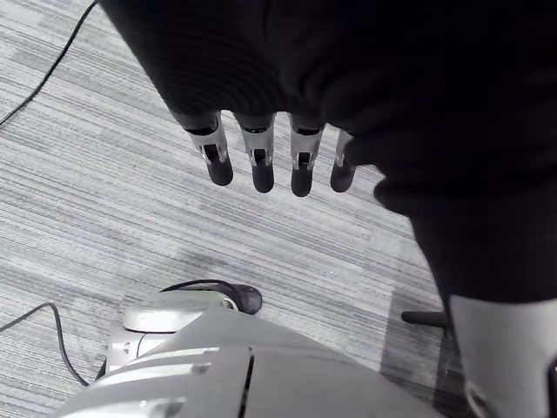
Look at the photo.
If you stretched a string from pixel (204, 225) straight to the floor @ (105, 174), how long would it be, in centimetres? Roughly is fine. around 23 centimetres
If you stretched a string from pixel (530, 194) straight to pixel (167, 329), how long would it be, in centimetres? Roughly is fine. around 24 centimetres
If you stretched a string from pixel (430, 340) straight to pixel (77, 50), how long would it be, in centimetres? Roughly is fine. around 107 centimetres
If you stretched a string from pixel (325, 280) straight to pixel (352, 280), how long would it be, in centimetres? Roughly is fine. around 7 centimetres
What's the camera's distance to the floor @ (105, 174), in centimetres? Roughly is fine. around 55 centimetres
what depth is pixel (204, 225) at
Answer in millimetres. around 570 millimetres
